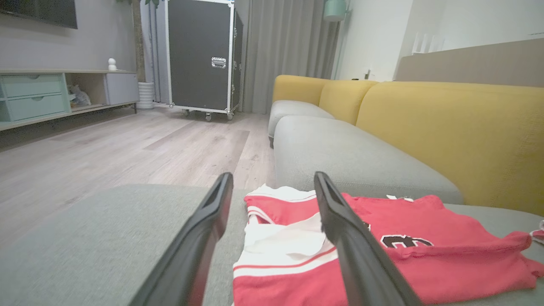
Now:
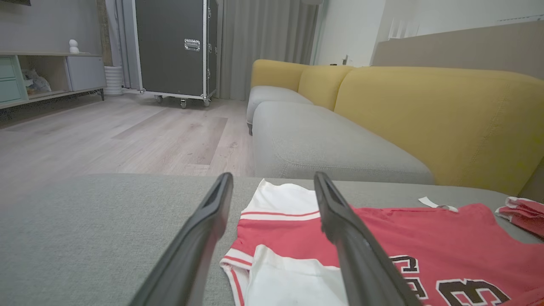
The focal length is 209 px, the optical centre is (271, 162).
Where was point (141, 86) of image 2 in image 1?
[170, 101]
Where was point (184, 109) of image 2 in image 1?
[209, 122]
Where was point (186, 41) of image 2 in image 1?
[213, 59]
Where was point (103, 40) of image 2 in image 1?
[138, 58]
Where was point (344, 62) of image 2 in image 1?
[366, 76]
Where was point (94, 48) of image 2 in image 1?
[130, 65]
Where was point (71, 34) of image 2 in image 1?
[109, 53]
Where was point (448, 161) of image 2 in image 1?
[478, 179]
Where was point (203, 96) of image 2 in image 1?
[227, 110]
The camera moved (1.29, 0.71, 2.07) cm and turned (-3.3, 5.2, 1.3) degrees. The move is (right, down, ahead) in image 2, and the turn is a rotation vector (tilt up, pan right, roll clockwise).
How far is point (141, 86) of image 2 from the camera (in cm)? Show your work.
Same point in image 1: (170, 101)
Lens distortion: small
With the camera's turn undone = (170, 101) rotated by (3.3, -5.2, -1.3) degrees = (142, 87)
Shift in x = 142 − 141 = 1 px, too small to triangulate
Depth by eye ≈ 224.8 cm
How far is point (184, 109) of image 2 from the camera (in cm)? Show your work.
Same point in image 1: (209, 122)
Lens distortion: small
With the camera's turn undone = (209, 122) rotated by (3.3, -5.2, -1.3) degrees = (186, 110)
Shift in x = 186 − 184 = 2 px, too small to triangulate
Depth by eye ≈ 238.4 cm
